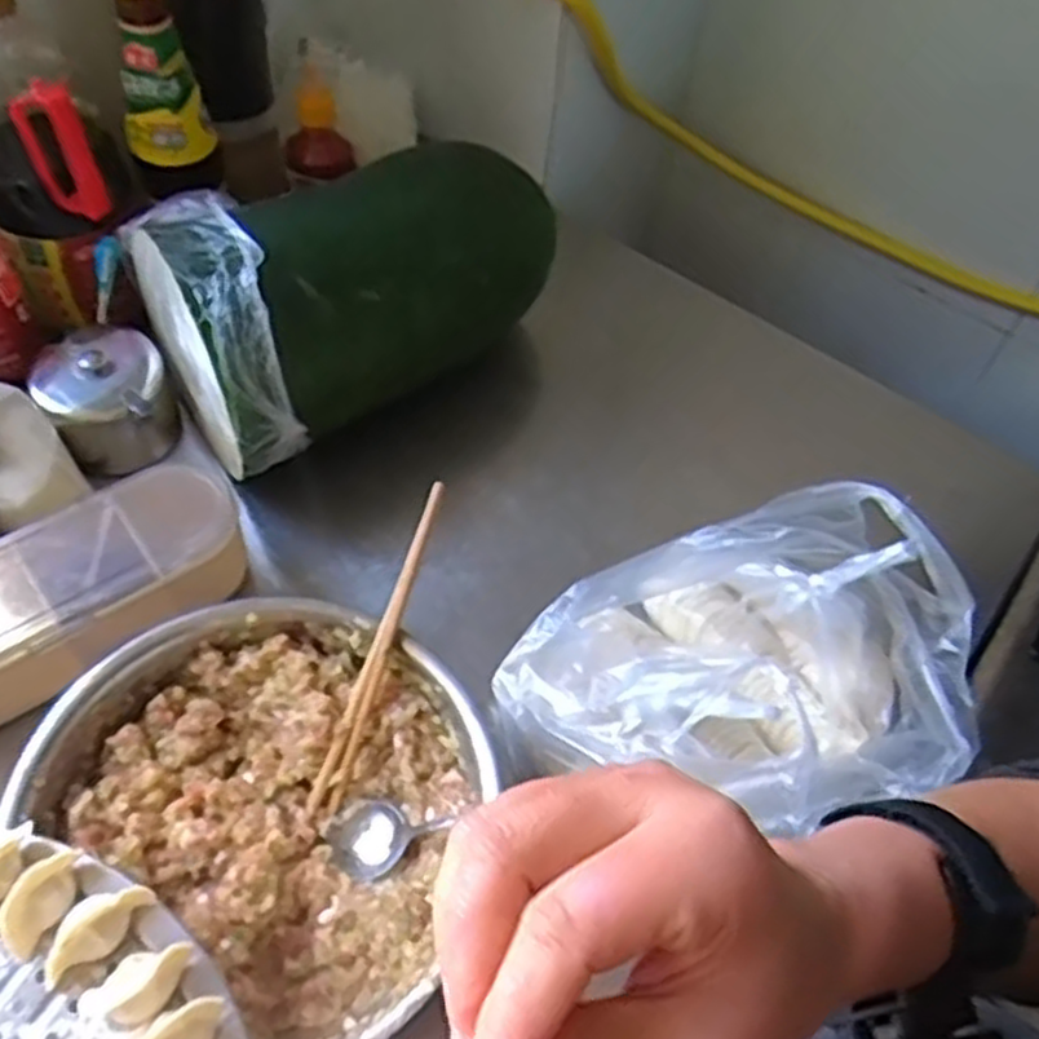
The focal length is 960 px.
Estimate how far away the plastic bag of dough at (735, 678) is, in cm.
56.6
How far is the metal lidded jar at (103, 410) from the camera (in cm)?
72.6
